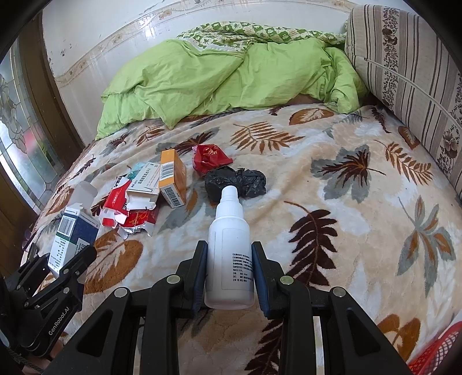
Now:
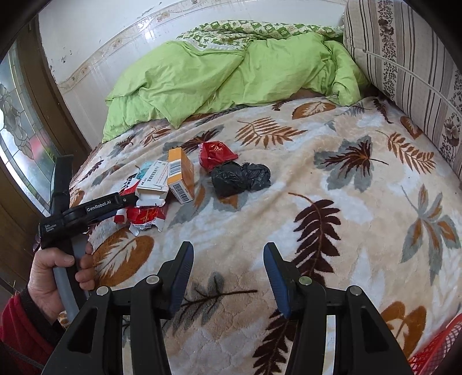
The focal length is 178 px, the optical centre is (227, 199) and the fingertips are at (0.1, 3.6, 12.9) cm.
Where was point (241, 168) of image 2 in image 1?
[236, 174]
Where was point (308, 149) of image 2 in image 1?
[305, 156]
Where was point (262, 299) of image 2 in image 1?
[256, 312]
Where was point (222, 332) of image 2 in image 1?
[213, 344]
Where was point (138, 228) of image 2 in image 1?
[127, 231]
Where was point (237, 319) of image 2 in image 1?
[229, 332]
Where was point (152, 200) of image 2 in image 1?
[142, 202]
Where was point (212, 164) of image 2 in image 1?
[206, 168]
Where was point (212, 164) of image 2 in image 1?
[205, 168]
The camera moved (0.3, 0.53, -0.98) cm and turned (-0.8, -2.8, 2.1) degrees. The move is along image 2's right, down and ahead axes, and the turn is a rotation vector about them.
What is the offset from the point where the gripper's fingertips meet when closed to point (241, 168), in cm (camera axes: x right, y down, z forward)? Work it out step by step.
Same point in image 1: (236, 174)
Lens distortion: small
Without the rotation = (236, 174) rotated by (0.8, 2.8, -2.1) degrees = (244, 171)
Parallax in x = 244 − 241 = 3 px, too small to triangulate
Depth ≈ 25.1 cm
Right of the camera = (x − centre x) × depth / focal length = (241 − 227) × 25.1 / 178 = 2.0 cm
Down from the camera = (y − centre y) × depth / focal length = (168 − 199) × 25.1 / 178 = -4.4 cm
From the fingertips = (right, down, depth) − fingertips = (2.0, -4.4, 25.1) − (0.1, 3.6, 12.9) = (1.9, -8.0, 12.2) cm
Would the fingertips close on that exact spot? no
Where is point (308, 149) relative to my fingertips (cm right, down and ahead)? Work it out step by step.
Same point in image 1: (305, 156)
Lens distortion: too large to triangulate
Depth ≈ 26.5 cm
Right of the camera ≈ 13.4 cm
Down from the camera ≈ -8.2 cm
From the fingertips = (right, down, depth) − fingertips = (13.4, -8.2, 26.5) − (0.1, 3.6, 12.9) = (13.3, -11.8, 13.6) cm
Would the fingertips close on that exact spot? no
